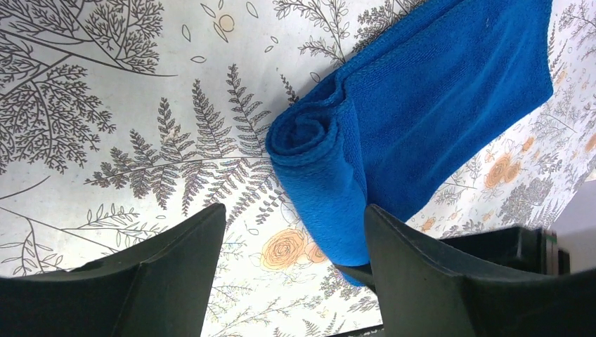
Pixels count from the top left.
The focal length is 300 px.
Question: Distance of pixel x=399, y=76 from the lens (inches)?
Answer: 7.9

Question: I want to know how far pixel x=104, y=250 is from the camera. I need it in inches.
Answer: 6.3

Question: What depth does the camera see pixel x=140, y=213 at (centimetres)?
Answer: 16.1

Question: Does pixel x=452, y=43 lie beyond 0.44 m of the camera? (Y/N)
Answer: N

